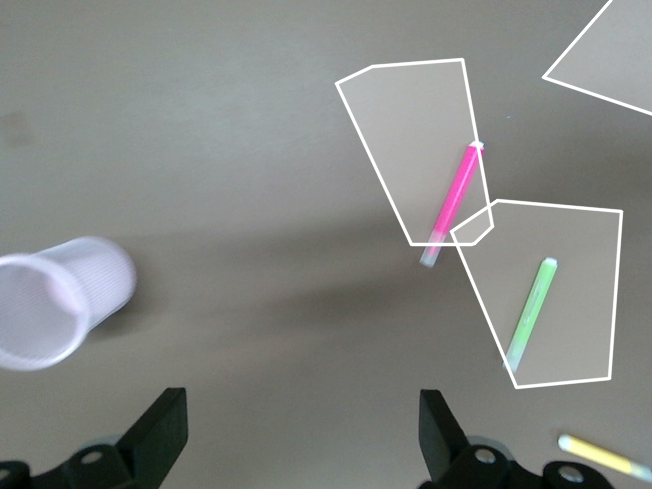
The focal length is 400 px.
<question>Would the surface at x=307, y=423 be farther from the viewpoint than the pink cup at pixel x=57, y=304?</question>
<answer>yes</answer>
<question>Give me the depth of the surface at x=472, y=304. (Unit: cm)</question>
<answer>about 43.0 cm</answer>
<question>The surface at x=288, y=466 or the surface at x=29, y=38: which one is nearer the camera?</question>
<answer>the surface at x=29, y=38</answer>
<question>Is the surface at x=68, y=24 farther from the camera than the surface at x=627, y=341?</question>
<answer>no</answer>
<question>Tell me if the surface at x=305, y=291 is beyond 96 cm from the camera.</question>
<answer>no</answer>
